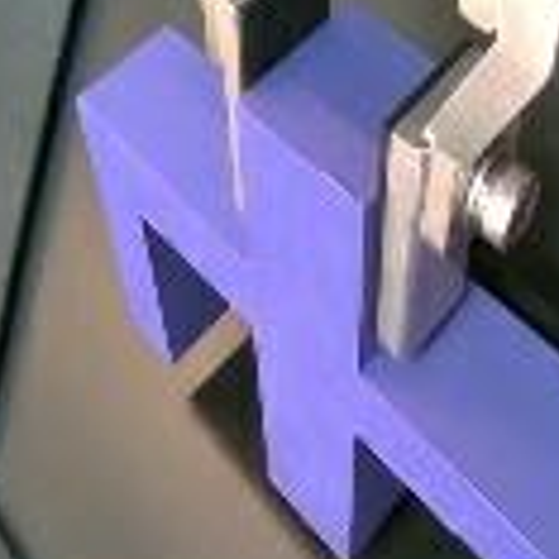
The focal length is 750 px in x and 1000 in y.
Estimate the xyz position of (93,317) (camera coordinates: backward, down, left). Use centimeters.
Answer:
(-34.1, 1.4, 8.4)

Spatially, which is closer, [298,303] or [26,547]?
[298,303]

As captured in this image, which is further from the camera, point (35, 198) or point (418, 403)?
point (35, 198)

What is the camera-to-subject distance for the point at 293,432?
7.06 inches

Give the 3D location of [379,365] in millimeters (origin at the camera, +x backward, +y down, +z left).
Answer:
(-145, 13, -20)

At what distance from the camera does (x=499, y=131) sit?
0.107 meters

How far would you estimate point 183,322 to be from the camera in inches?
9.01

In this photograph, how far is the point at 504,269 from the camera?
0.172 meters

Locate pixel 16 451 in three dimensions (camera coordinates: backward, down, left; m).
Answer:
(-0.383, 0.067, 0.135)

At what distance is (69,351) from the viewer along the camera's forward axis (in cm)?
35.2

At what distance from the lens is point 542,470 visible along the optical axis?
132 mm

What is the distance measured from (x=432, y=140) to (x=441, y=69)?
18 millimetres

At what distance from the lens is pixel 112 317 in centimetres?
33.2

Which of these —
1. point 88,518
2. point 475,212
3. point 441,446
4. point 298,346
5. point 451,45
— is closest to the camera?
point 475,212

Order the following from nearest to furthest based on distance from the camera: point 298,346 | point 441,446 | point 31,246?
point 441,446, point 298,346, point 31,246

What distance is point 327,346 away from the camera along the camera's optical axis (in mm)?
149

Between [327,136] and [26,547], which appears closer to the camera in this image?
[327,136]

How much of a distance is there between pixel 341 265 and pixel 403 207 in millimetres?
18

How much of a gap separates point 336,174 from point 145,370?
8.19 inches

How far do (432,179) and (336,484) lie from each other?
0.080 meters

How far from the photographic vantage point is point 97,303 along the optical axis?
0.338m

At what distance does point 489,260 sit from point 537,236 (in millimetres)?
47

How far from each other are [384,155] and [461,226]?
15 millimetres
